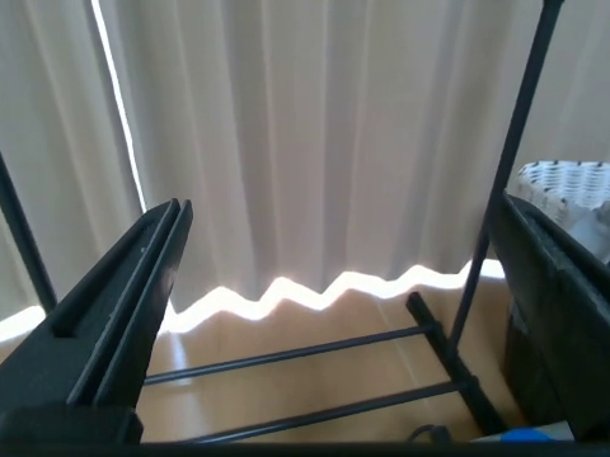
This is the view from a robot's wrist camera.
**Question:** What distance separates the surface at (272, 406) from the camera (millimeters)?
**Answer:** 869 mm or so.

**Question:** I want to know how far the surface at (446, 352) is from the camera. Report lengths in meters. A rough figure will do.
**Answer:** Depth: 0.94 m.

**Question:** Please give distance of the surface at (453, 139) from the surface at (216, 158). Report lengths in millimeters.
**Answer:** Around 531 mm.

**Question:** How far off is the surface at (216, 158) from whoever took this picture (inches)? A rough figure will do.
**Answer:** Somewhere near 34 in.

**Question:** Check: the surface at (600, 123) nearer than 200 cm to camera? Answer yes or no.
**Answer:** yes

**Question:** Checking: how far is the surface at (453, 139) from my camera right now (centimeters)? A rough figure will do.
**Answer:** It's about 94 cm away.

